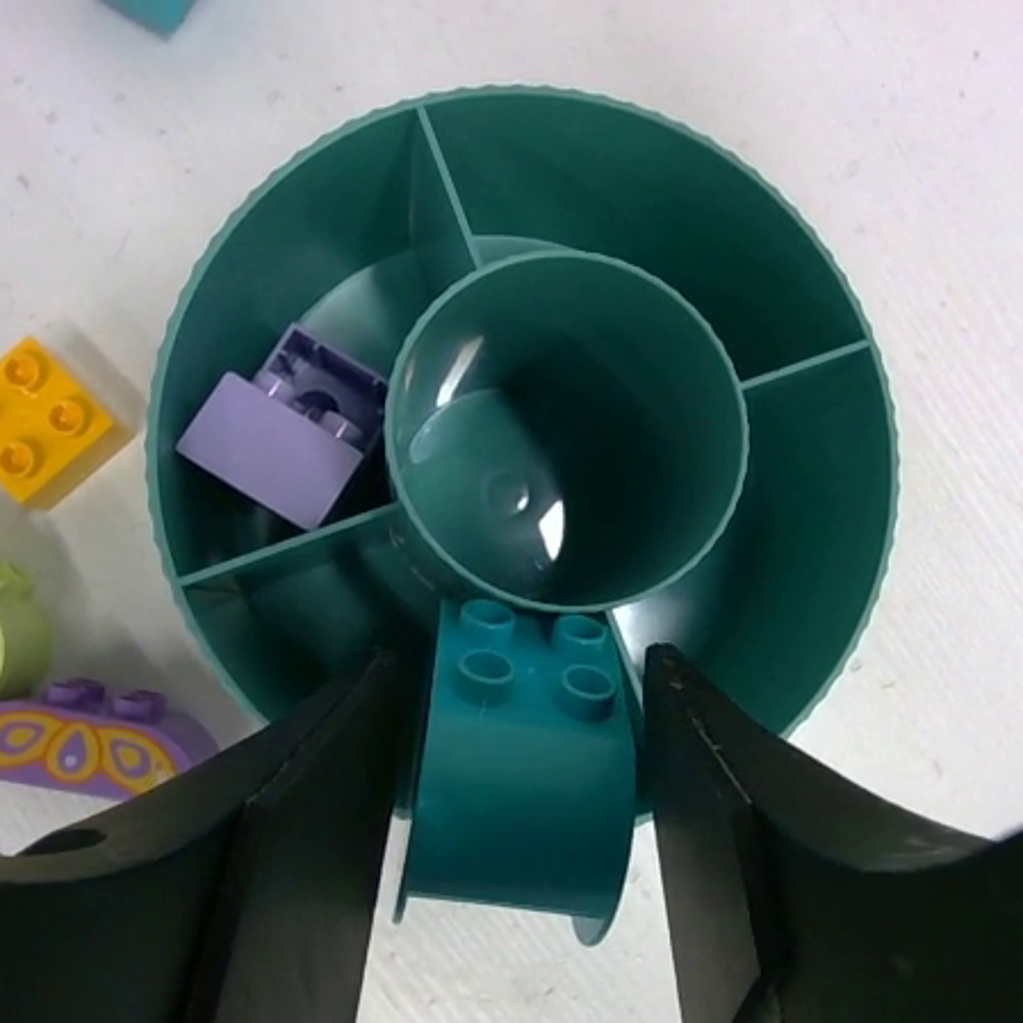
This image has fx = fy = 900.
width of the dark teal arched plastic brick seen at (516, 775) less than 60 mm?
1) No
2) Yes
2
i want the small round teal plastic dish seen at (604, 172) where the dark teal arched plastic brick seen at (516, 775) is. how far left/right, up/down and forward/back in camera terms?
1) left by 17 mm, up by 117 mm, back by 73 mm
2) left by 17 mm, down by 117 mm, back by 73 mm
2
